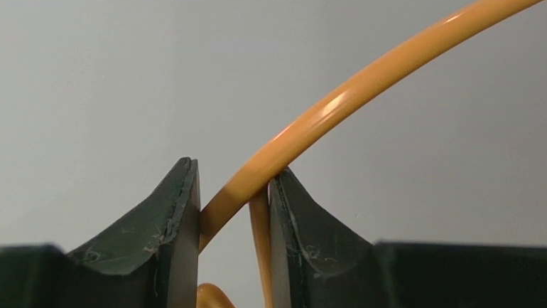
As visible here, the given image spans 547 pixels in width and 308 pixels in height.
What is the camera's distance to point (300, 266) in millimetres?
76

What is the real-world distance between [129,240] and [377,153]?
1.094 ft

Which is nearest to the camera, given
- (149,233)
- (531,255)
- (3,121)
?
(531,255)

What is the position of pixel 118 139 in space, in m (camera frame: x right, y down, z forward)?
(-0.148, -0.014, 0.426)

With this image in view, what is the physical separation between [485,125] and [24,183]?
0.438 metres

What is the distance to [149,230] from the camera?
0.301 feet

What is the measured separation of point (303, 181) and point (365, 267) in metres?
0.376

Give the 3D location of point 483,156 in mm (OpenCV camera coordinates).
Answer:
(171, 2, 388)

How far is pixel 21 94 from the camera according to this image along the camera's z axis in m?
0.420

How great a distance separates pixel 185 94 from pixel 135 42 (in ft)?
0.208

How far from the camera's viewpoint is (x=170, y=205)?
107 mm

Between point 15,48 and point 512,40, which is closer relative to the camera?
point 512,40

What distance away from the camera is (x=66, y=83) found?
0.411 meters

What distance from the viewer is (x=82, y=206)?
0.459 meters

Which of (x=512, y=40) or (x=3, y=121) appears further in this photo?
(x=3, y=121)

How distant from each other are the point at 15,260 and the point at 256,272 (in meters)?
0.442

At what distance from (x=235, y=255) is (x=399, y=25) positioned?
26.2 cm

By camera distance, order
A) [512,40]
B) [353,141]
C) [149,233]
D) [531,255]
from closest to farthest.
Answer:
[531,255] → [149,233] → [512,40] → [353,141]

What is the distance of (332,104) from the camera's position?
5.03 inches

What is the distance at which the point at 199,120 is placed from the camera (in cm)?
40.9

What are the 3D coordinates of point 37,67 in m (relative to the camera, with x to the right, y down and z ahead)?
(-0.222, -0.080, 0.408)

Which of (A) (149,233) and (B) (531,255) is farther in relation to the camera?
(A) (149,233)

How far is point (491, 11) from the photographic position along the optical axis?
0.121 m
